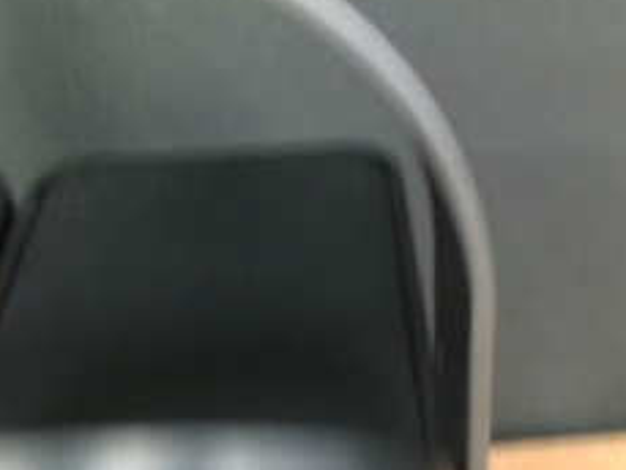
range to the spot at pixel (61,345) - 220 millimeters
3D dist the spot at pixel (608,323) to the spot at pixel (621,334) - 14 millimeters
greater camera distance (the spot at pixel (493,405), the spot at pixel (471,23)) - The spot at pixel (493,405)
the spot at pixel (608,323) distance from lens - 520 millimeters
distance from camera to the spot at pixel (261,258) - 240 millimeters
the spot at pixel (621,334) depth - 525 millimeters
dist the spot at pixel (179,124) to the spot at pixel (493,405) - 284 millimeters
